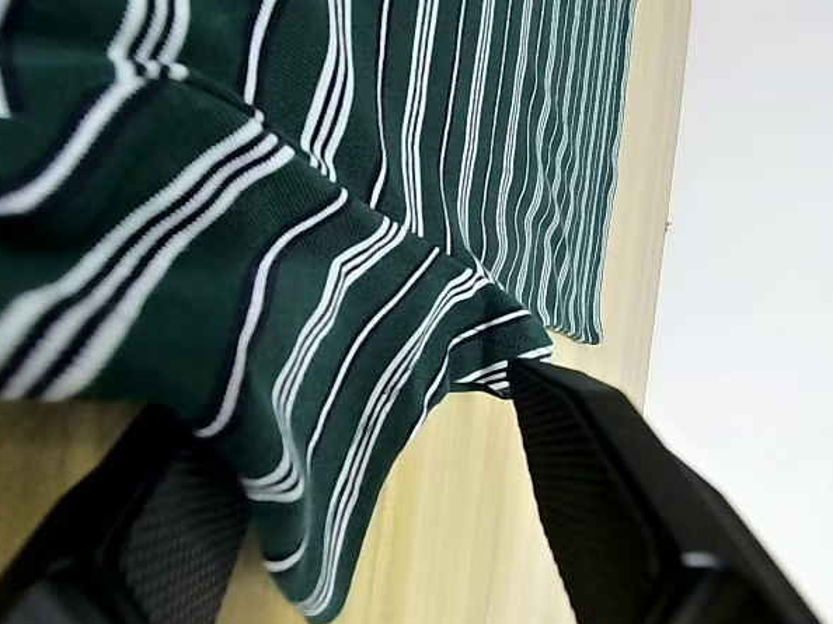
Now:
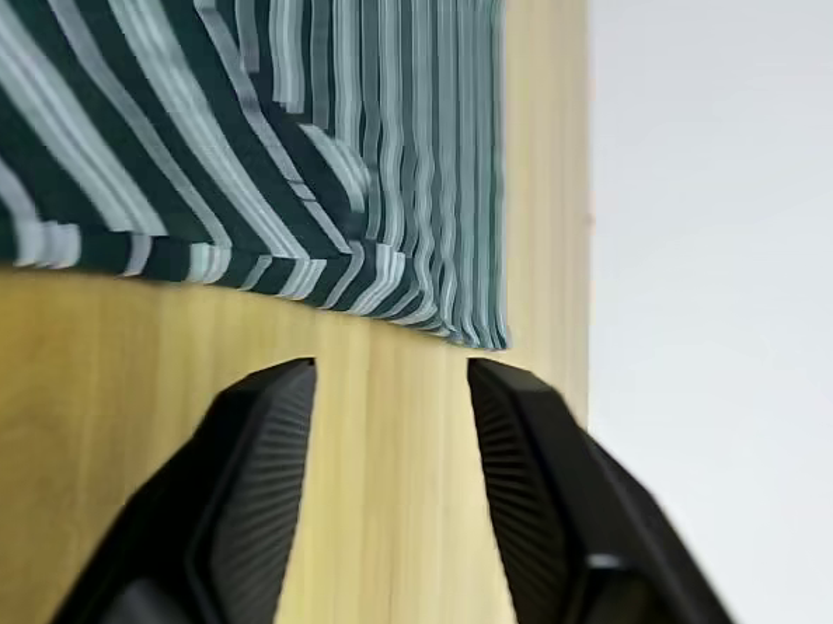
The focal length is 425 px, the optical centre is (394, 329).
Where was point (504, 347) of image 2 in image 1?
[594, 340]
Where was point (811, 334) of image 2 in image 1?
out of view
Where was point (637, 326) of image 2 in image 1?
[711, 337]
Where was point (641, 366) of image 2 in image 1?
[712, 380]
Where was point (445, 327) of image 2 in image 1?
[552, 313]
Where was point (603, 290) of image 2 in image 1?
[676, 298]
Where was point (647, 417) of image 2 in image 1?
[713, 432]
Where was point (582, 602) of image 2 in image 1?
on the gripper
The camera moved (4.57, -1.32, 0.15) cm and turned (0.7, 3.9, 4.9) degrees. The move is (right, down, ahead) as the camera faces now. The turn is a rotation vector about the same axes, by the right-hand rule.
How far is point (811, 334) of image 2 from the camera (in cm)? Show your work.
Same point in image 1: out of view, so can't triangulate
Depth by eye: about 51.6 cm
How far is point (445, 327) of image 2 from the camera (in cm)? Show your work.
Same point in image 1: (552, 313)
Lens distortion: small
Without the rotation = (552, 313) rotated by (-0.7, -3.9, -4.9) degrees = (518, 307)
Shift in x = 518 - 445 = 73 px
Pixels from centre = 518 - 394 = 124 px
Depth = (focal length * move right - pixels from centre * move ahead) / shift = (425 * 4.57 - 124 * 0.15) / 73 = (1942.25 - 18.6) / 73 = 1923.65 / 73 = 26.4 cm
